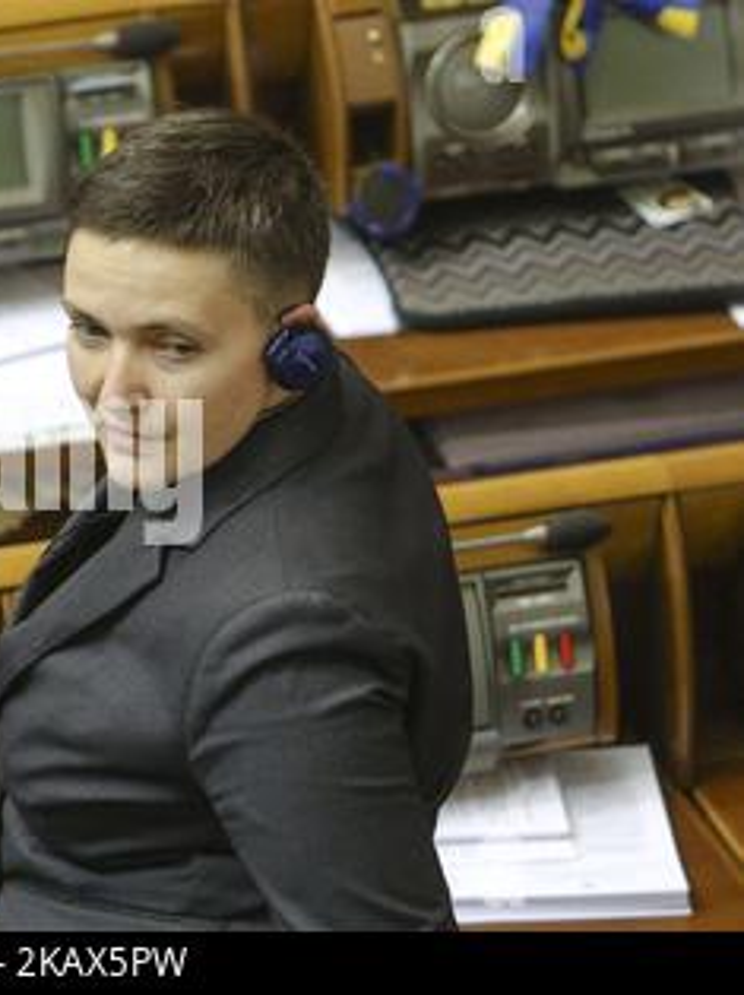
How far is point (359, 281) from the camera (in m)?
7.359
